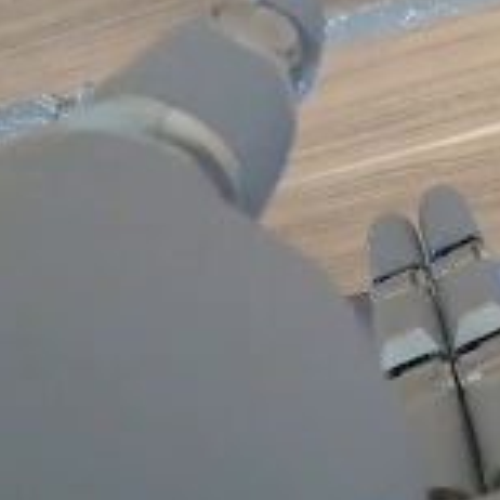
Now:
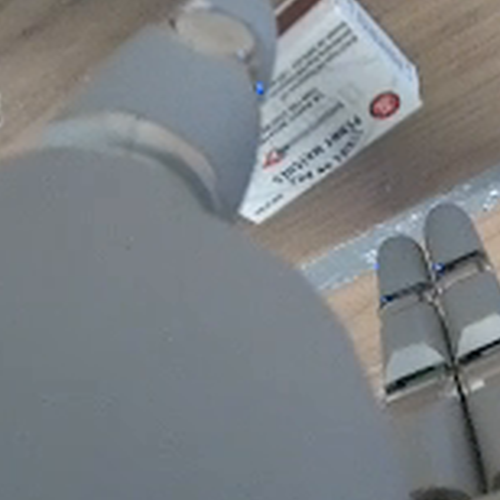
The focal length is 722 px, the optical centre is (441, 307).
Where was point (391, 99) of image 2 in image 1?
out of view
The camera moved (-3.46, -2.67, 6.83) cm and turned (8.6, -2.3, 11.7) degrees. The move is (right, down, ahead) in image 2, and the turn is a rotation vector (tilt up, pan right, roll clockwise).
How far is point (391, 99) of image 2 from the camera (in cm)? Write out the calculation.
In image 1: out of view, so can't triangulate
Depth ≈ 17.0 cm
